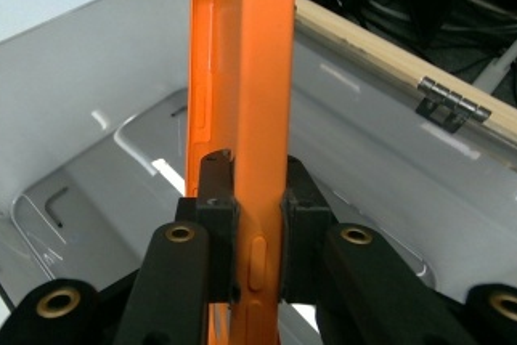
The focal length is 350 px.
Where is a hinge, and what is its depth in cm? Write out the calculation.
Location: (443, 103)
Opposite edges: (440, 125), (458, 93)
Apparent size = sqrt((458 - 440)^2 + (125 - 93)^2) = 37 px
Actual size ≈ 1.5 cm
Depth = focal length * actual size / apparent size = 350 * 1.5 / 37 = 14.2 cm
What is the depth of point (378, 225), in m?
0.22
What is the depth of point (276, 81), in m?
0.07
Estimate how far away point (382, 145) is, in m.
0.26
